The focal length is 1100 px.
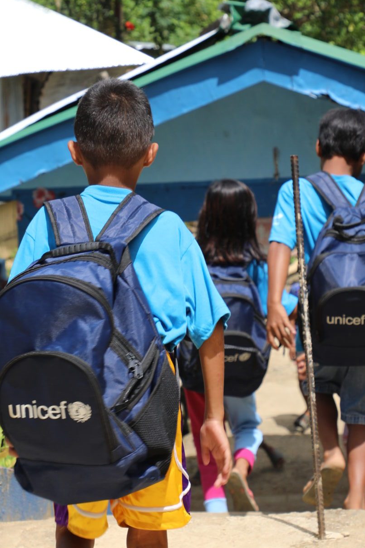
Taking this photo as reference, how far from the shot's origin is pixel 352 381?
16.2ft

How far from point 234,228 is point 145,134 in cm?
259

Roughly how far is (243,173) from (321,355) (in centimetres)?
261

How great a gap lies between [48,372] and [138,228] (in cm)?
45

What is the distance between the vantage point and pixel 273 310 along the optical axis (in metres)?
4.50

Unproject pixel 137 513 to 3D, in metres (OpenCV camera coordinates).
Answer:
(-0.11, 0.58, 2.76)

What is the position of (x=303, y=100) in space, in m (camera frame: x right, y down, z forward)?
(0.79, -1.12, 7.09)

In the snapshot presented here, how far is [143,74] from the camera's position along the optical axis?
621 cm

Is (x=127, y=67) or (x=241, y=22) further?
(x=127, y=67)

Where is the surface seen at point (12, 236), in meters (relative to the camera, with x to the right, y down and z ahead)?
(-2.30, -0.51, 14.80)

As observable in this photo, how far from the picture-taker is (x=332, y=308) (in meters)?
4.58

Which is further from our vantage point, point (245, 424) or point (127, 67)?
point (127, 67)

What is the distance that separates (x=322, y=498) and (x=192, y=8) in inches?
450

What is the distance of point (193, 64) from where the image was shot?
588 centimetres

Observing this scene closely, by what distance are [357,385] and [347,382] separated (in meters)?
0.06

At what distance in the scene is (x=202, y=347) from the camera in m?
2.89

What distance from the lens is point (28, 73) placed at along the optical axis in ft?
41.6

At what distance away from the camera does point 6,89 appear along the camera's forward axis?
13.7 m

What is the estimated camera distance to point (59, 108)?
658 cm

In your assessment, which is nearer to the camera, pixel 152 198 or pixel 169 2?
pixel 152 198

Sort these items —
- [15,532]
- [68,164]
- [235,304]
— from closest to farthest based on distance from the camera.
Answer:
[15,532] < [235,304] < [68,164]

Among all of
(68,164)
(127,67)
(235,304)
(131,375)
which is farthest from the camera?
(127,67)

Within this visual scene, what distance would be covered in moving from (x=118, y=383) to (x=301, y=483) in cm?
547
